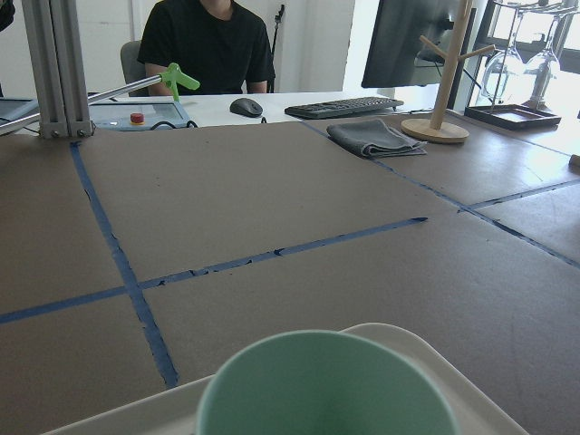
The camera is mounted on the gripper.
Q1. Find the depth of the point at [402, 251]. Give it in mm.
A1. 413 mm

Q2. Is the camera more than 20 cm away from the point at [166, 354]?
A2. yes

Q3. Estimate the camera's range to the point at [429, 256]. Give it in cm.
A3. 40.9 cm

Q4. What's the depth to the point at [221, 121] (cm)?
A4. 115.2 cm

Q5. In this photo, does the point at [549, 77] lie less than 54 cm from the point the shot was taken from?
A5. no

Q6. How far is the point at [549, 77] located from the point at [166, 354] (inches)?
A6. 46.0 in

